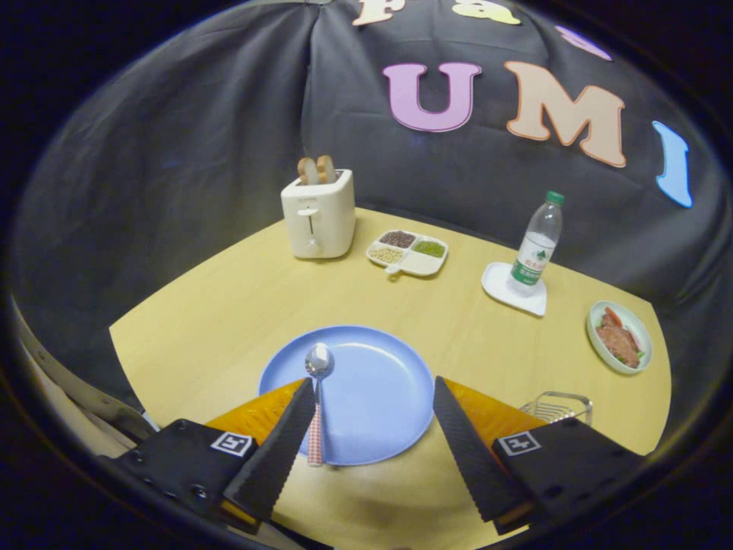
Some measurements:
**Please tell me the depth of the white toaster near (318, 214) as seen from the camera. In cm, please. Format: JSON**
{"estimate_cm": 46.1}

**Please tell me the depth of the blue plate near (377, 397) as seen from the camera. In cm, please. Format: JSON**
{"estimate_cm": 27.0}

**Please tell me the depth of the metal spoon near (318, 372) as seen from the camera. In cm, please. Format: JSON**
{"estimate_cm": 29.8}

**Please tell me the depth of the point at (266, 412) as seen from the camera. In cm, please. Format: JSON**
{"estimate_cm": 9.6}

